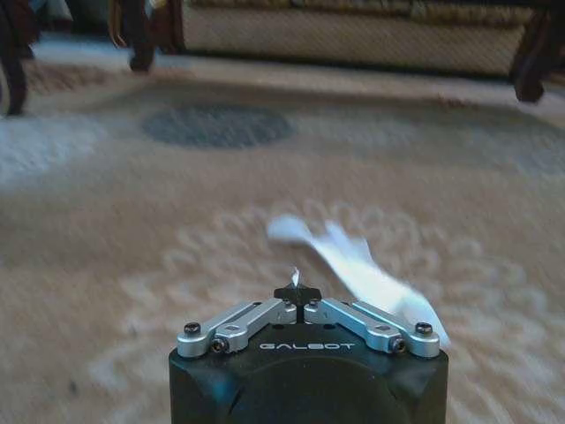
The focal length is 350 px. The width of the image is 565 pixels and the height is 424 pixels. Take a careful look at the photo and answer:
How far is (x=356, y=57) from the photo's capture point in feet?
5.66

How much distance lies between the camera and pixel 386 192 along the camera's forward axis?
571 millimetres

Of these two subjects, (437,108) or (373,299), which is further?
(437,108)

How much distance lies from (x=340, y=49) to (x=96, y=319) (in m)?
1.74

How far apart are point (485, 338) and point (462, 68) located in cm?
176.7

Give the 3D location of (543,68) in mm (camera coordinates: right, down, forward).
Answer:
(974, -535, 1258)

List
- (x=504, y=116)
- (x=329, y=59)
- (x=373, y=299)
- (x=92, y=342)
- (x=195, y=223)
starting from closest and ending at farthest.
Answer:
(x=92, y=342) < (x=373, y=299) < (x=195, y=223) < (x=504, y=116) < (x=329, y=59)

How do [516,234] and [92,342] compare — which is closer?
[92,342]

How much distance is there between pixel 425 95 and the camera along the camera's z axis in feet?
4.30

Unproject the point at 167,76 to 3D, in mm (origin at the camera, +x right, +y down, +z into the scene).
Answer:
(-427, -532, 1332)

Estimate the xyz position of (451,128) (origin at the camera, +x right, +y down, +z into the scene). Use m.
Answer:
(0.469, -0.231, 0.929)

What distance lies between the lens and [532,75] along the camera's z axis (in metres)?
1.26

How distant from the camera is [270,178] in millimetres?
589

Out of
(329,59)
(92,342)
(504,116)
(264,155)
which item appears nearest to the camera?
(92,342)

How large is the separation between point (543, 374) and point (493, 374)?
1.70 inches

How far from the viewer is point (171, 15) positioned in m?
1.72

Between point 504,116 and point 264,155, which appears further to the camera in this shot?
point 504,116

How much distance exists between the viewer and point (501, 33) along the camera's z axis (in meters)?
1.59

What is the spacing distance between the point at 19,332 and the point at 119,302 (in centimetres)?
8.1

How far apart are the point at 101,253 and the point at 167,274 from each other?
9.0 centimetres

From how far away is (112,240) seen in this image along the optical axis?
0.42 metres

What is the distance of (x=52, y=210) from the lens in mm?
467

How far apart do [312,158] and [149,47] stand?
105.0 centimetres
